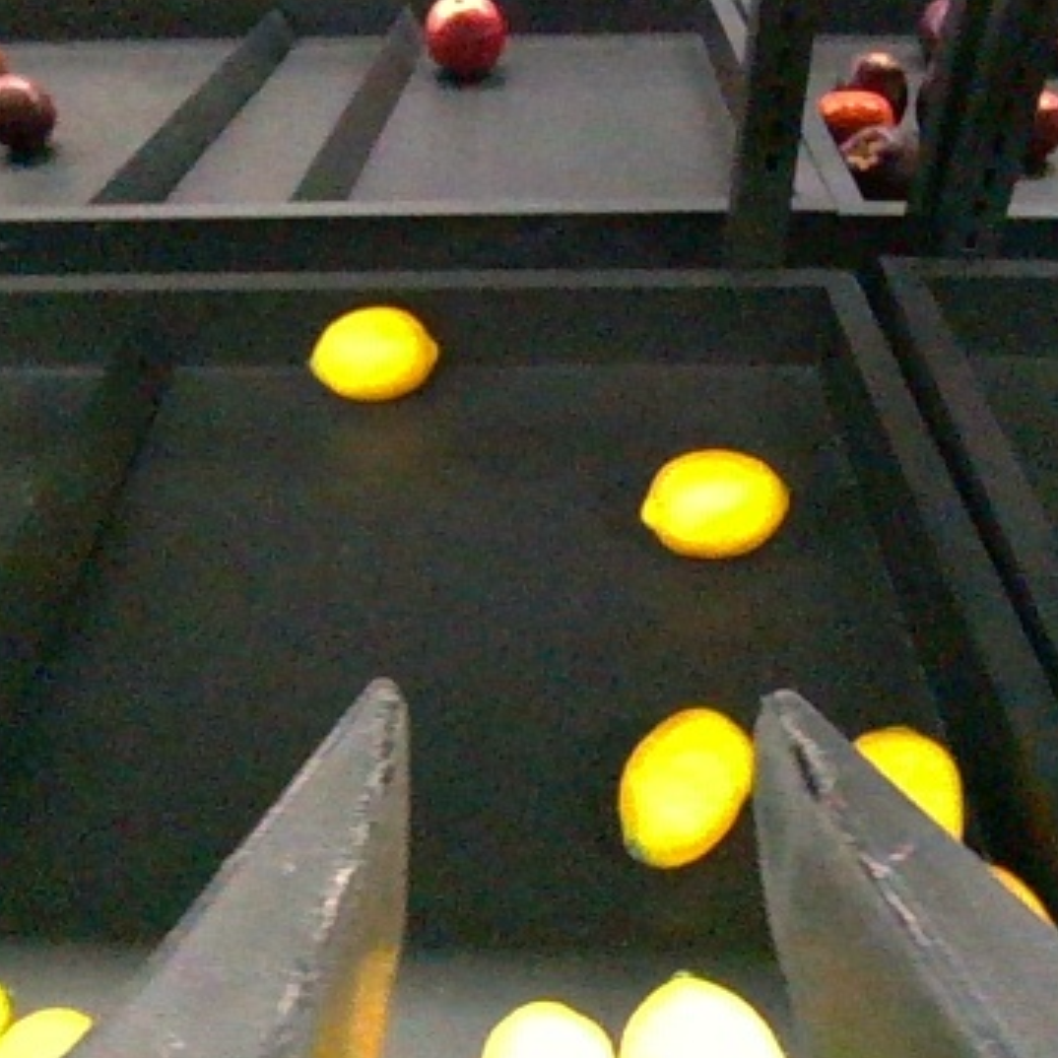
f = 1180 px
Input: What width must the gripper clear to close on the lemon located at (713, 503)?
Output: 8.9 centimeters
Input: At what distance from the camera does the lemon located at (713, 503) appear?
Output: 71.5 centimeters
